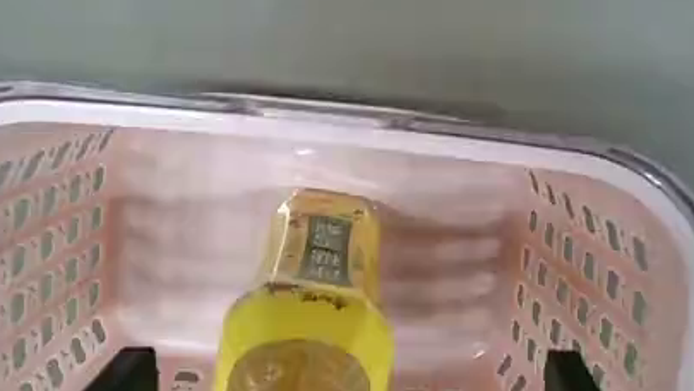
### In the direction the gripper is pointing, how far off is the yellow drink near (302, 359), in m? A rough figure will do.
0.05 metres or so.

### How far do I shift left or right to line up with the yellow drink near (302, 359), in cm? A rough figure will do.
2 centimetres left, roughly.

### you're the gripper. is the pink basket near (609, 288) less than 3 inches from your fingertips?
no

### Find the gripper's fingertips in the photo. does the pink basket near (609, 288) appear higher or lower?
In the photo, the pink basket near (609, 288) appears higher than the gripper's fingertips.

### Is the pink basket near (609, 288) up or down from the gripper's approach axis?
Move the gripper down.

